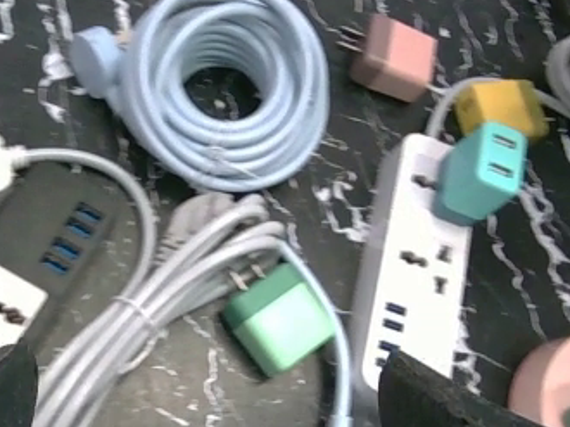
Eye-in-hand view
Q: Would it be wrong to say the teal plug at (484, 166) is in the left half of the picture?
A: Yes.
Q: With the origin at the green plug at (280, 322) and x increasing to the right in the image, is the teal plug at (484, 166)'s x coordinate positive or negative?
A: Positive.
